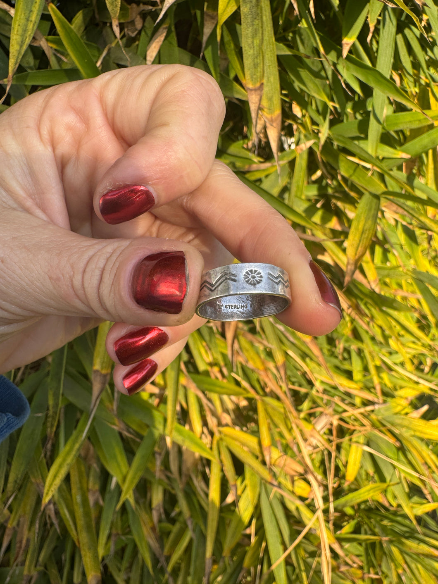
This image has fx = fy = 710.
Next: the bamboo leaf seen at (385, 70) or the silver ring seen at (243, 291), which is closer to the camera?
The silver ring is in front.

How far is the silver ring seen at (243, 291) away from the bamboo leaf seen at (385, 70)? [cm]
I'd say 13.9 centimeters.

